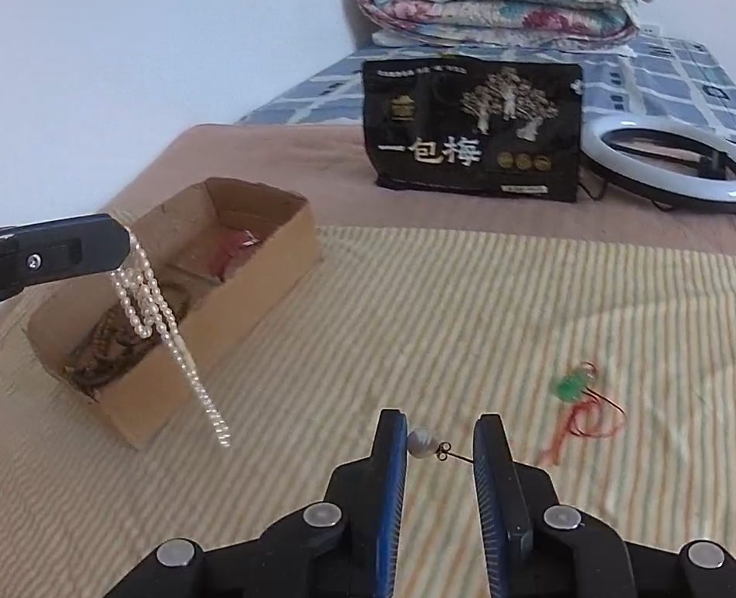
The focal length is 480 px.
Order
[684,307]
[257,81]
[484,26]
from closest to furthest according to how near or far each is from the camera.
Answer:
[684,307], [257,81], [484,26]

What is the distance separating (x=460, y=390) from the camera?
0.315 m

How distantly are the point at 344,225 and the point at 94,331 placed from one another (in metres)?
0.281

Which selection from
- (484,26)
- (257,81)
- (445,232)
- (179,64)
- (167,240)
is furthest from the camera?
(484,26)

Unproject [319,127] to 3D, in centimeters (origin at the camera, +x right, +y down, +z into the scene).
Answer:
(-8.1, -26.5, 71.4)

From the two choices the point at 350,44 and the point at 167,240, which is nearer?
the point at 167,240

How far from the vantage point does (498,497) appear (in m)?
0.084

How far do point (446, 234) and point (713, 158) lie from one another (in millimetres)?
372

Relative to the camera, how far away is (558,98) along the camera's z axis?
0.413 meters

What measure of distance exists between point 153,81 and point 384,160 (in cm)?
47.9

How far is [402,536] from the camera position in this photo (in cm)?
24.8

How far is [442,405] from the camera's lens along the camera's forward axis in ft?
1.018

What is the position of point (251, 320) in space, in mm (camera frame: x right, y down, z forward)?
(-98, 18, 396)

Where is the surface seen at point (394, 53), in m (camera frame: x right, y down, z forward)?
(0.052, -0.638, 1.131)

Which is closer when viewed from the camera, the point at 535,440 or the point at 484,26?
the point at 535,440

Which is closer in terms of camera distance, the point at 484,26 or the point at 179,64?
the point at 179,64

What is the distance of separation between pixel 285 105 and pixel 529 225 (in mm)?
650

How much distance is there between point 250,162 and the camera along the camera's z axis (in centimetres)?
66.4

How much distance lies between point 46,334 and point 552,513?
1.498ft

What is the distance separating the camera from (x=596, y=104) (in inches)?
28.18

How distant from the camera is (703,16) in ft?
3.511

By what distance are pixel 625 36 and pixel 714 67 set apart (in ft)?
0.903

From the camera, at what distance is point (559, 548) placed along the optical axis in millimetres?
69
